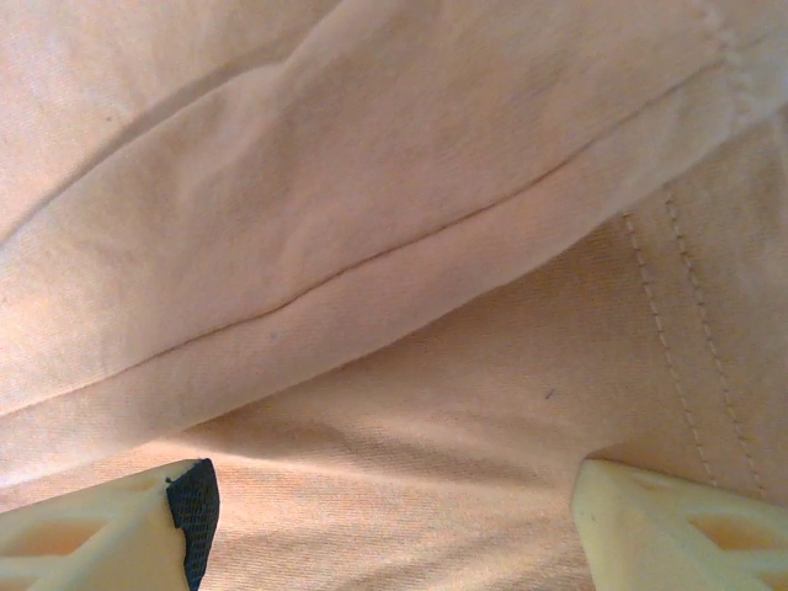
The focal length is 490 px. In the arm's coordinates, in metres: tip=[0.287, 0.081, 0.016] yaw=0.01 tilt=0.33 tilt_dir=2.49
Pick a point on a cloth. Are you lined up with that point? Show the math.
Cloth: pixel (398, 257)
Where the gripper would land: (401, 473)
Offset right in the image ~ -0.001 m
Offset up in the image ~ 0.043 m
Image right, in the arm's axes = (cos(yaw), sin(yaw)) = (cos(0.01), sin(0.01)) = (1.000, 0.010)
Image up, in the arm's axes = (-sin(yaw), cos(yaw)) = (-0.010, 1.000)
Move = offset right * image right + offset up * image up = -0.001 * (1.000, 0.010) + 0.043 * (-0.010, 1.000) = (-0.001, 0.043) m
Target = tip + move = (0.287, 0.081) + (-0.001, 0.043) = (0.286, 0.124) m
Length of the move = sqrt((-0.001)**2 + 0.043**2) = 0.043 m
Lined up (within 0.02 m)? 0.043 >= 0.02, so no
